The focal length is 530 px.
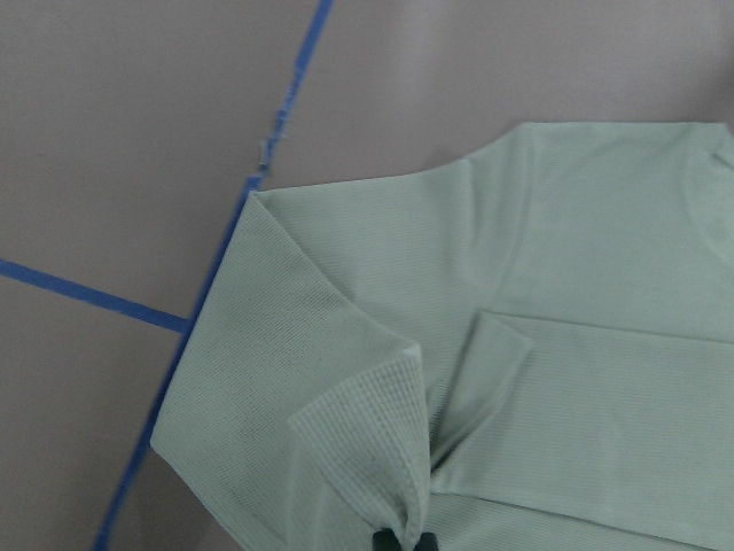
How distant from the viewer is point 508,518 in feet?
1.179

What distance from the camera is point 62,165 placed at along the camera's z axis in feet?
1.201

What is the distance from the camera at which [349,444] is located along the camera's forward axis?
0.173m

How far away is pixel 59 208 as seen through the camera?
0.361m

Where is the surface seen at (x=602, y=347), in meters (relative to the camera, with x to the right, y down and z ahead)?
(0.170, 0.050, 0.385)

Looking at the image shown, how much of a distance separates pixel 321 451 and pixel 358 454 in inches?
0.48

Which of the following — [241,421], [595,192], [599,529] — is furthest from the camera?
[595,192]

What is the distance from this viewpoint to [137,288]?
358mm

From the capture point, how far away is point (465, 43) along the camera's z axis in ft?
1.358

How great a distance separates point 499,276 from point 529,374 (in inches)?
2.86

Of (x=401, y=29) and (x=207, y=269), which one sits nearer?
(x=207, y=269)

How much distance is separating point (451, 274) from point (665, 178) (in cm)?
18.9

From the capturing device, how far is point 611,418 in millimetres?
377

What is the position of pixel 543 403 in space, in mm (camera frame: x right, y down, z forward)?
(123, 87, 374)

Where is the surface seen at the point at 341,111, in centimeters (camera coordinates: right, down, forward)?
(-2.0, -12.3, 39.4)

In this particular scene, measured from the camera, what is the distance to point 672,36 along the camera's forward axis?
0.435 meters

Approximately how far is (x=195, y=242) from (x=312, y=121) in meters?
0.122

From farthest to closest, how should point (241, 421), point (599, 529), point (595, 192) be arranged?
point (595, 192), point (599, 529), point (241, 421)

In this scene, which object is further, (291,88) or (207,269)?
(291,88)

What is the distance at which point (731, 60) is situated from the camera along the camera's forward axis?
1.433 feet

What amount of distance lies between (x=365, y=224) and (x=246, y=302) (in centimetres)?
10.0

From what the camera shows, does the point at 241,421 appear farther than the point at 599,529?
No

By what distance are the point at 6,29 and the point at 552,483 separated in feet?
1.639
